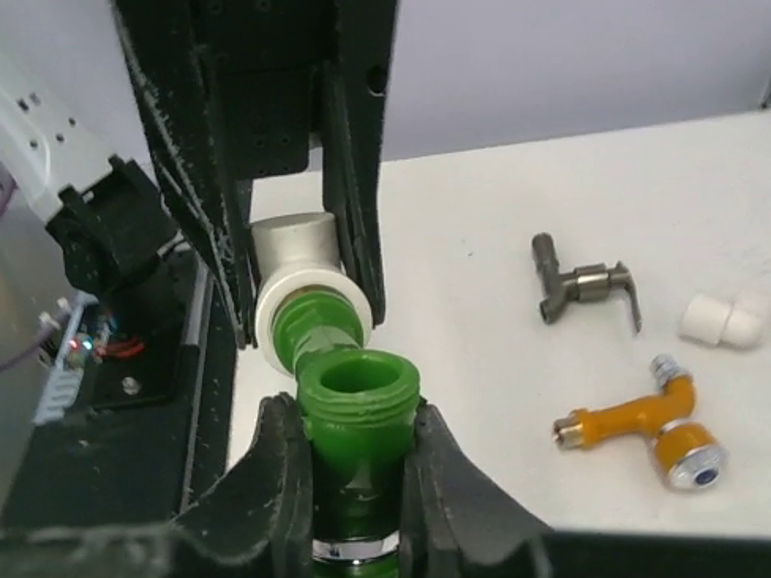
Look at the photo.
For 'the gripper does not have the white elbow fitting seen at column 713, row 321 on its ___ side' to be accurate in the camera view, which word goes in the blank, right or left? Left.
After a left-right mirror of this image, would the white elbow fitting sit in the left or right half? Left.
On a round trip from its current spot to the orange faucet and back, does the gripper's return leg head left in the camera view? Yes.
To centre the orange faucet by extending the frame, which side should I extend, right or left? Right.
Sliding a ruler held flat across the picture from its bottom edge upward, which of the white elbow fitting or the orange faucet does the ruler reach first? The orange faucet.
